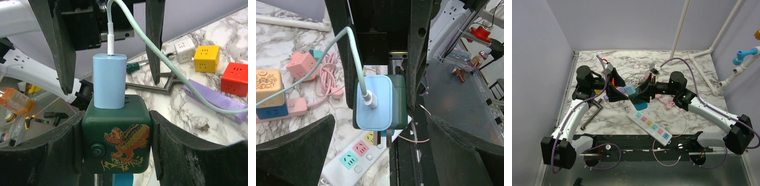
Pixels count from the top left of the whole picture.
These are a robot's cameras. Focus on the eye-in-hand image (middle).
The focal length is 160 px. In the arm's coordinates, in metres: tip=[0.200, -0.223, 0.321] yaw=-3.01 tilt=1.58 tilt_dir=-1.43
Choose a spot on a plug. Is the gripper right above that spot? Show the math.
Plug: pixel (372, 102)
Spot straight below the gripper: (381, 119)
Offset right in the image: about -0.017 m
Offset up in the image: about -0.014 m (as if seen from straight overhead; perspective puts the point's pixel above the landing spot)
Image right, in the arm's axes = (cos(yaw), sin(yaw)) = (cos(-3.01), sin(-3.01)) = (-0.991, -0.131)
Image up, in the arm's axes = (-sin(yaw), cos(yaw)) = (0.131, -0.991)
Move = offset right * image right + offset up * image up = -0.017 * (-0.991, -0.131) + (-0.014) * (0.131, -0.991) = (0.015, 0.016) m
New position = tip + move = (0.200, -0.223) + (0.015, 0.016) = (0.215, -0.207) m
Length of the move = sqrt(0.015^2 + 0.016^2) = 0.022 m
Lined up (within 0.02 m)? 0.022 >= 0.02, so no
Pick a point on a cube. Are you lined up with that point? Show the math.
Cube: pixel (399, 98)
Spot straight below the gripper: (381, 119)
Offset right in the image: about 0.015 m
Offset up in the image: about 0.022 m
Image right, in the arm's axes = (cos(yaw), sin(yaw)) = (cos(-3.01), sin(-3.01)) = (-0.991, -0.131)
Image up, in the arm's axes = (-sin(yaw), cos(yaw)) = (0.131, -0.991)
Move = offset right * image right + offset up * image up = 0.015 * (-0.991, -0.131) + 0.022 * (0.131, -0.991) = (-0.012, -0.024) m
New position = tip + move = (0.200, -0.223) + (-0.012, -0.024) = (0.188, -0.247) m
Length of the move = sqrt((-0.012)^2 + (-0.024)^2) = 0.027 m
Lined up (within 0.02 m)? 0.027 >= 0.02, so no
